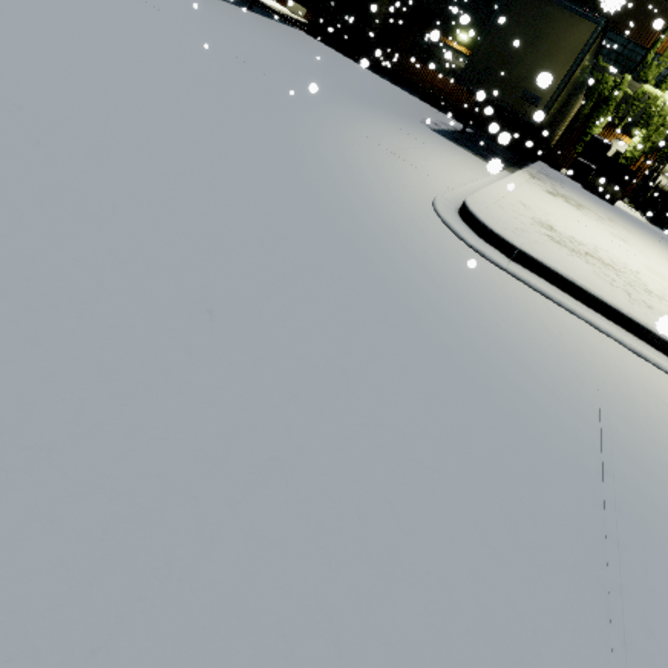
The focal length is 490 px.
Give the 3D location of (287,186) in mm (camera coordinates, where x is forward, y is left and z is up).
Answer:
(5064, 481, 1553)

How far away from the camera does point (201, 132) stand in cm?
519

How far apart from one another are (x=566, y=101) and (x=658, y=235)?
18.4 feet

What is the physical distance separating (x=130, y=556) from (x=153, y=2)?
12298mm

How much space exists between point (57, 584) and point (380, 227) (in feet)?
14.7

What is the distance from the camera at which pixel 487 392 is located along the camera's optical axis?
3.52 meters

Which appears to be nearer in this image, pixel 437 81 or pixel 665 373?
pixel 665 373

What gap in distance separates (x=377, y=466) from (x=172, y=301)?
1451 mm

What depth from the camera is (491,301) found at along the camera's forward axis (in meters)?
5.03

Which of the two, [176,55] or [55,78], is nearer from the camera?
[55,78]

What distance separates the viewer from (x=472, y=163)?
12.4m

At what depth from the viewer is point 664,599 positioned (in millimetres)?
2625

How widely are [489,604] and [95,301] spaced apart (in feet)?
7.66

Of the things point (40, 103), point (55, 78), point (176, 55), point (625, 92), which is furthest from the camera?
point (625, 92)

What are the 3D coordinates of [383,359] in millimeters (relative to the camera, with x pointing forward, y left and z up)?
(3262, -336, -162)

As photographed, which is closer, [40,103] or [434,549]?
[434,549]

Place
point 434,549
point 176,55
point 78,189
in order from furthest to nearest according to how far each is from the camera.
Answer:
point 176,55 > point 78,189 > point 434,549

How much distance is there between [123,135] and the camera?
4.28m

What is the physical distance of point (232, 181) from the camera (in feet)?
14.9

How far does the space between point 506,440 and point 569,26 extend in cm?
1315

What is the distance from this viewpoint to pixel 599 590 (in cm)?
249

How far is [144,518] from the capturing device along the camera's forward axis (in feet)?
5.88

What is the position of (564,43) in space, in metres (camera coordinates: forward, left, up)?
(12.06, -5.94, 7.47)
